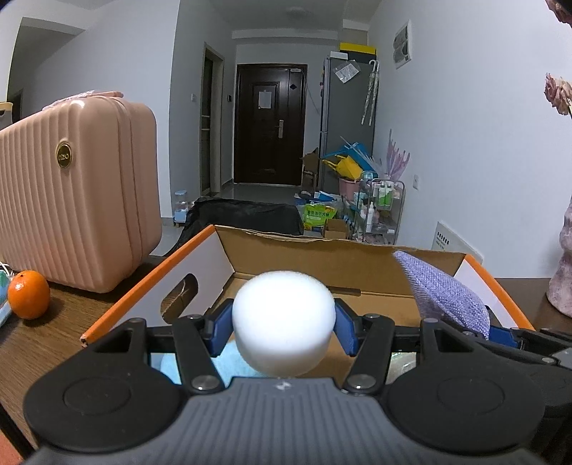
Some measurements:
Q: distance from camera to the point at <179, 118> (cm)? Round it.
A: 237 cm.
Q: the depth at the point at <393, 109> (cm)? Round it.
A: 191 cm.
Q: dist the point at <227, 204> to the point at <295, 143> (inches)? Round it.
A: 139 in.
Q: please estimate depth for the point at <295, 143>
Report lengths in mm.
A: 4288 mm.
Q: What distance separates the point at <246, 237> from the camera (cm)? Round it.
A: 32 cm.
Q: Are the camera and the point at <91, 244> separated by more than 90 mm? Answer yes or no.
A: Yes.
